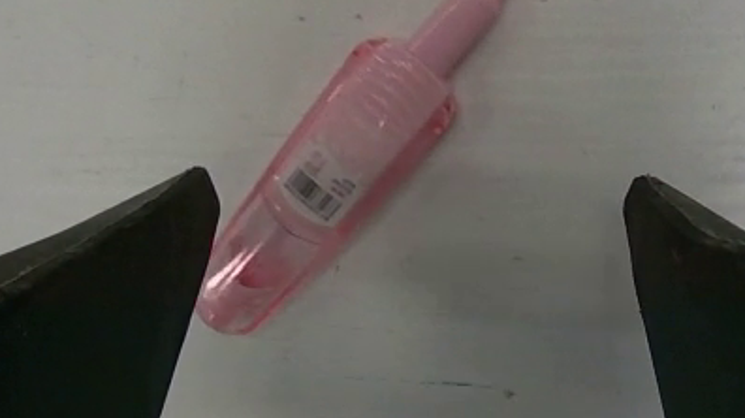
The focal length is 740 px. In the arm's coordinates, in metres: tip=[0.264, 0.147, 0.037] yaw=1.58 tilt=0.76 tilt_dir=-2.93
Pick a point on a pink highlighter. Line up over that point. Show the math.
Pink highlighter: pixel (380, 115)
Spot straight below the gripper: (444, 167)
Gap right in the picture ≈ -0.012 m
Gap up in the picture ≈ 0.014 m
Picture right, in the arm's axes = (cos(yaw), sin(yaw)) = (cos(1.58), sin(1.58)) = (-0.009, 1.000)
Picture up, in the arm's axes = (-sin(yaw), cos(yaw)) = (-1.000, -0.009)
Move = gap right · picture right + gap up · picture up = -0.012 · (-0.009, 1.000) + 0.014 · (-1.000, -0.009) = (-0.014, -0.012) m
Goal = tip + move = (0.264, 0.147) + (-0.014, -0.012) = (0.250, 0.135) m
Distance to move = √((-0.014)² + (-0.012)²) = 0.018 m
Lined up to begin with (within 0.02 m)? 0.018 < 0.02, so yes
